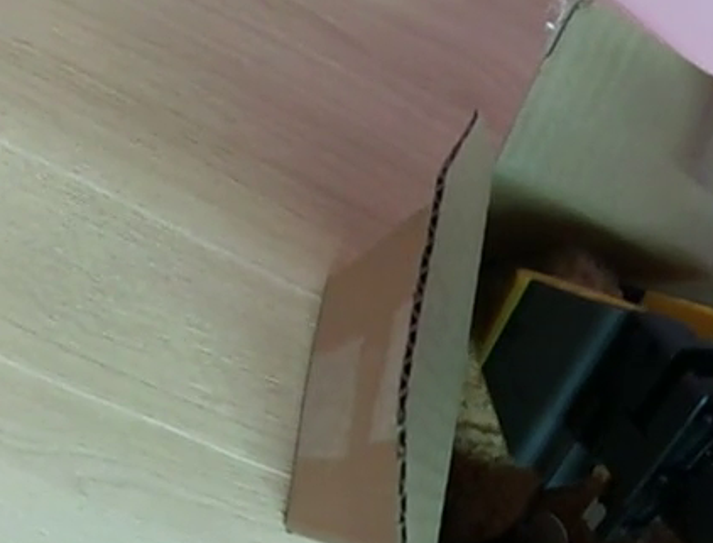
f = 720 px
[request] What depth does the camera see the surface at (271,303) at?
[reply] 36.0 centimeters.
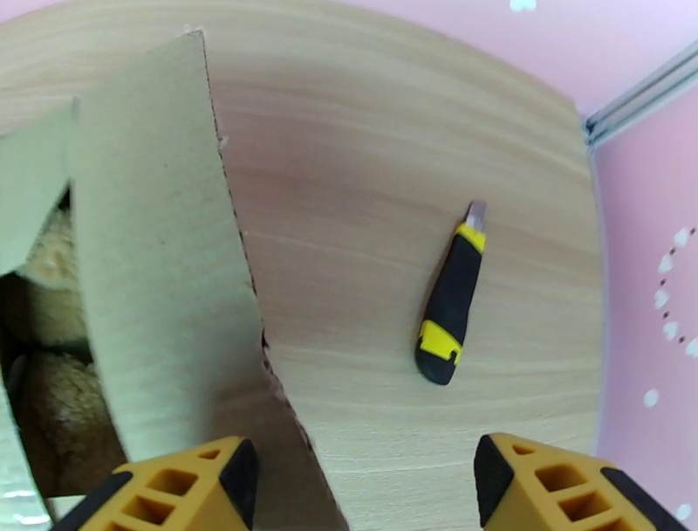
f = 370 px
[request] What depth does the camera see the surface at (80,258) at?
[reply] 9.8 centimeters.
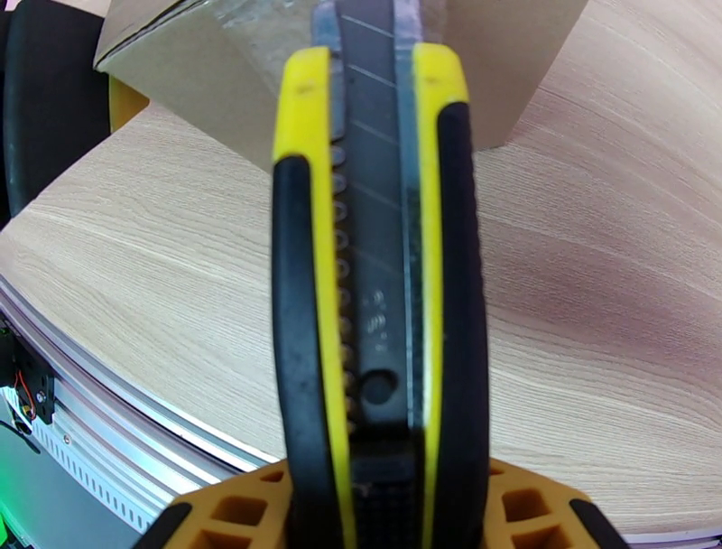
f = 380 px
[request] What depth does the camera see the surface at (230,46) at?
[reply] 7.5 centimeters.
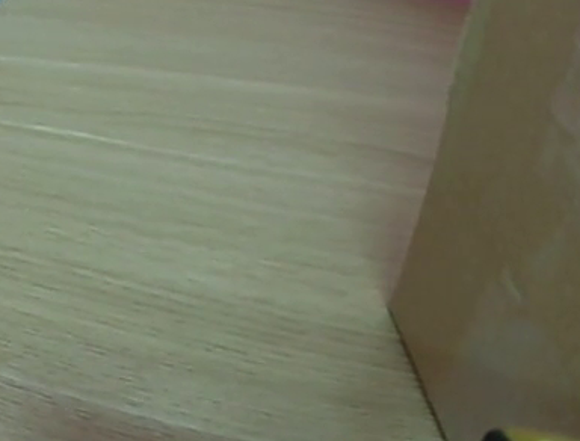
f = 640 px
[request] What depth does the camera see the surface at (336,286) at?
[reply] 24.5 centimeters.
